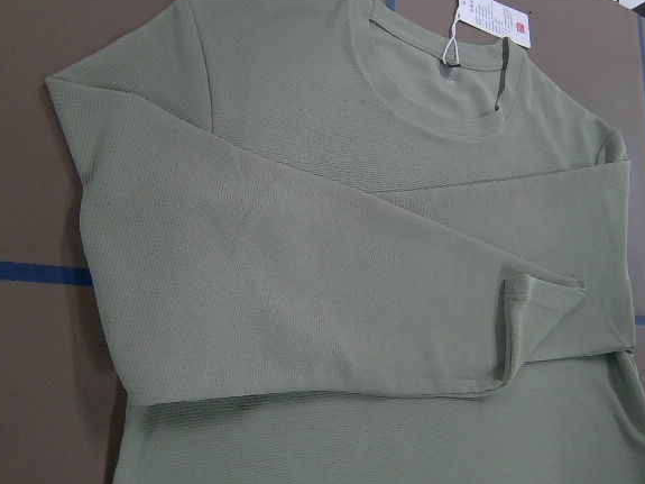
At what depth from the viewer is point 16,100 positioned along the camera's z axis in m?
0.302

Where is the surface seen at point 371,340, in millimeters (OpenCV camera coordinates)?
(36, 73, 384)

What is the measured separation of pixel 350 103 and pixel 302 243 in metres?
0.125

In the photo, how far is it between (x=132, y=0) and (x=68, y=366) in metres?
0.235

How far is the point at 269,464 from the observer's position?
13.15 inches

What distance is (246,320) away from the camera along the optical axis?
33.9 cm

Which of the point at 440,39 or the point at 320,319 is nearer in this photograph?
the point at 320,319

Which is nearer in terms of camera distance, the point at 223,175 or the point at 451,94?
the point at 223,175

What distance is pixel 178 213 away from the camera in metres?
0.333

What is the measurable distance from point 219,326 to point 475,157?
11.14 inches

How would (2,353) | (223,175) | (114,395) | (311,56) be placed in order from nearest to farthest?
(2,353), (114,395), (223,175), (311,56)

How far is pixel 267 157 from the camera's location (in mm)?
372

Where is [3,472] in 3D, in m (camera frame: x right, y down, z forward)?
(-0.162, 0.117, 0.268)

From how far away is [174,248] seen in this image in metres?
0.326

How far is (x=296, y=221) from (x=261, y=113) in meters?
0.082

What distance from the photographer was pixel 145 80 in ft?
1.114

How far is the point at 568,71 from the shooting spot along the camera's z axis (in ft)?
1.886

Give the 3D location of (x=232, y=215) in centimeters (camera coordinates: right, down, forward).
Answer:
(-6.0, -1.8, 35.0)

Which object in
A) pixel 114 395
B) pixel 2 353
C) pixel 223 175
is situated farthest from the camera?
pixel 223 175

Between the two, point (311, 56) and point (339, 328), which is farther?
point (311, 56)

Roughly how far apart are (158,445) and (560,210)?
421mm

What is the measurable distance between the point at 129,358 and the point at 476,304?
0.282m

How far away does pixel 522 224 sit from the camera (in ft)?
1.603
